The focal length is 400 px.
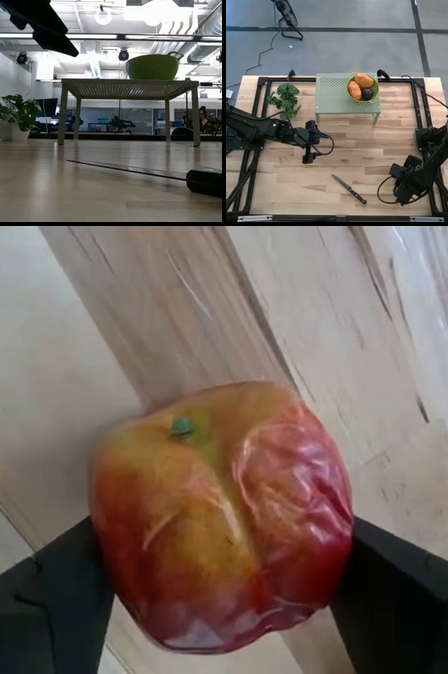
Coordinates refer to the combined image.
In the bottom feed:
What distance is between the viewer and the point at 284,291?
124mm

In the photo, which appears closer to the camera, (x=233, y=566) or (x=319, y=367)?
(x=233, y=566)

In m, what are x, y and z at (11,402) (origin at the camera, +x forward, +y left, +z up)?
(0.109, 0.060, 0.014)

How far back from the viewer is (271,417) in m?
0.08

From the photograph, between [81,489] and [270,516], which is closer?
[270,516]

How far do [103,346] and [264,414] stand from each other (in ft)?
0.18

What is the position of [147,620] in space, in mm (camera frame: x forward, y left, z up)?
(79, 15, -34)

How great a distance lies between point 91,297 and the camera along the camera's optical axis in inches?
4.26

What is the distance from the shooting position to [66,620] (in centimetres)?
6.3

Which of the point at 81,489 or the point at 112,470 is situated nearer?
the point at 112,470

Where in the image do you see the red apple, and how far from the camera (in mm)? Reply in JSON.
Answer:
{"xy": [221, 515], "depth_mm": 75}

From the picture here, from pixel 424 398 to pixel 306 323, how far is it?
5.4cm

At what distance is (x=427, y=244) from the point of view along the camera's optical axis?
0.13 m

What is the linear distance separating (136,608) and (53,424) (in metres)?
0.06

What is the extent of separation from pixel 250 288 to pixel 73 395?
0.06 meters

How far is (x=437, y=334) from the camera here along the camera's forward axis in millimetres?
144

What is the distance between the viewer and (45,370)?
4.31 inches

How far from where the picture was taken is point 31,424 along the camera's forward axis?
112 millimetres
